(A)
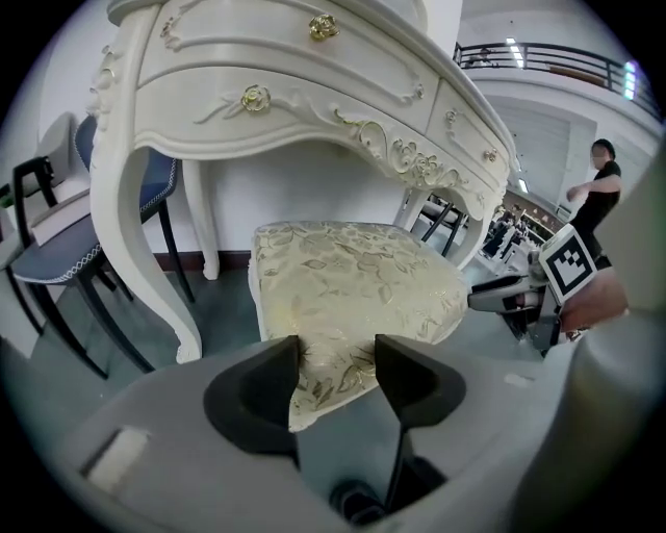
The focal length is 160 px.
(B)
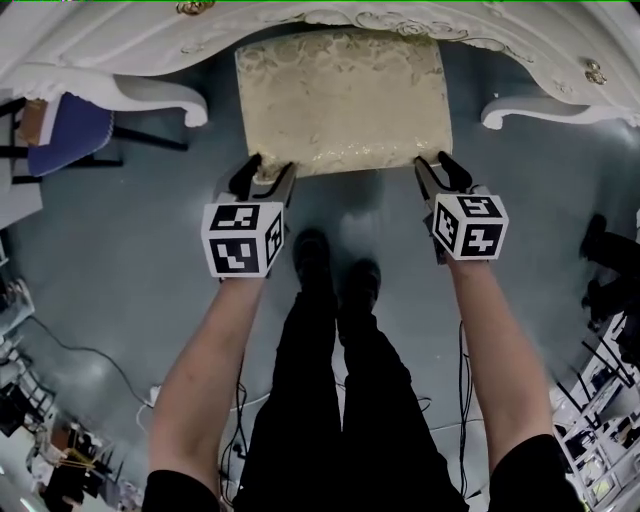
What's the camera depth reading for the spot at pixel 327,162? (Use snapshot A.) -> 20.6 inches
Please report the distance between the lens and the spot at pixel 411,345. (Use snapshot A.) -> 2.8 inches
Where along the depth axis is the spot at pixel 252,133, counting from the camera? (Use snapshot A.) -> 4.6 inches
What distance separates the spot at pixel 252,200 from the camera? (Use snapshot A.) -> 20.3 inches
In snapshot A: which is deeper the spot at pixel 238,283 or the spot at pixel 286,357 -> The spot at pixel 238,283
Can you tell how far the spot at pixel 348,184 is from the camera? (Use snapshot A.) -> 23.9 inches
